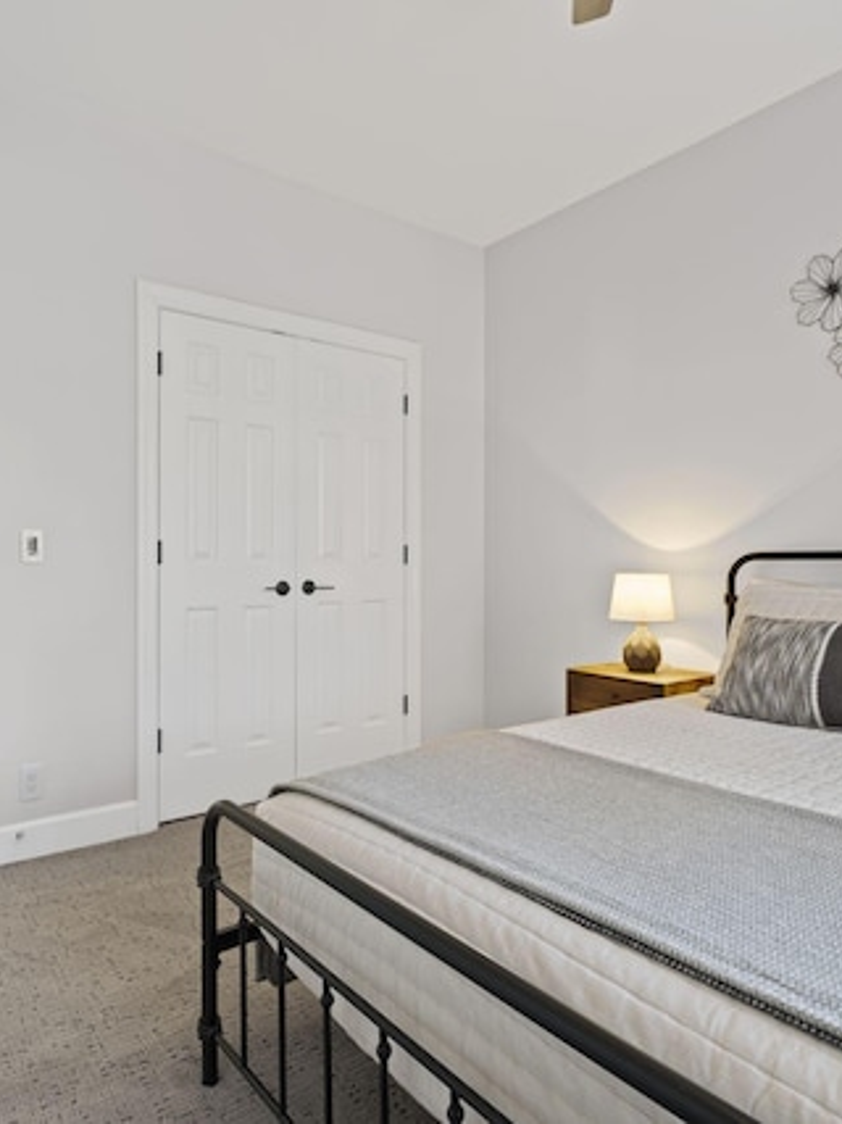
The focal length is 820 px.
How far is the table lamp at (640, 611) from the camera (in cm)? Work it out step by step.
Edge pixels: (642, 572), (642, 674)
Real size ≈ 40.8 cm
Size in pixels = 674 - 572 = 102 px
Distance from the camera = focal length * real size / size in pixels = 820 * 40.8 / 102 = 328.0 cm
